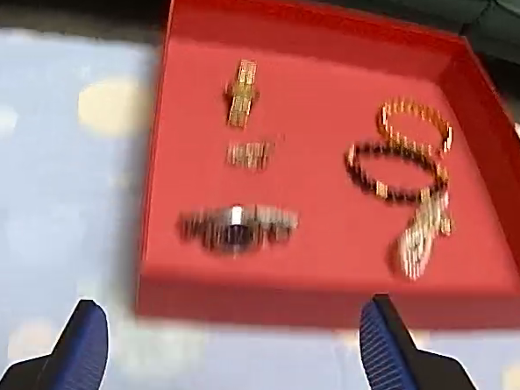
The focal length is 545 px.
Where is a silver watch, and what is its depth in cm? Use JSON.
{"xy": [238, 228], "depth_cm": 27.4}
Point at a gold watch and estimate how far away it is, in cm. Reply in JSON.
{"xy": [243, 94], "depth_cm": 35.6}
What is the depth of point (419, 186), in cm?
34.5
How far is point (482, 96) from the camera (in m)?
0.371
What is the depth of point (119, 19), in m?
1.065
